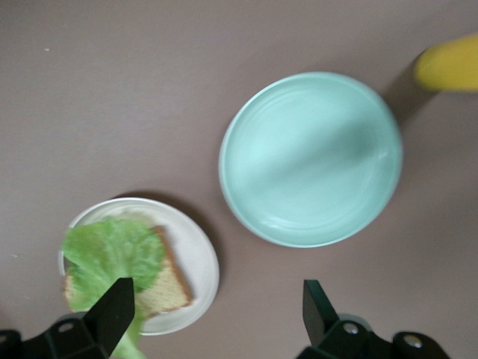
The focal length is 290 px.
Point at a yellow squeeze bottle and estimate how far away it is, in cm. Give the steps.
Location: (447, 66)
Edges: (446, 43), (446, 90)
Apparent size = 90 - 43 = 47 px
True size ≈ 4.5 cm
Distance from the camera = focal length × true size / apparent size = 290 × 4.5 / 47 = 27.8 cm
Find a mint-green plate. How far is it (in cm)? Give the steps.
Location: (311, 156)
Edges: (223, 192), (396, 127)
Apparent size = √((396 - 223)² + (192 - 127)²) = 185 px
True size ≈ 19.9 cm
Distance from the camera = focal length × true size / apparent size = 290 × 19.9 / 185 = 31.2 cm
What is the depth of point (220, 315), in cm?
40.6
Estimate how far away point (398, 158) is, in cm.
31.4
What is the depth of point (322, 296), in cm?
12.8
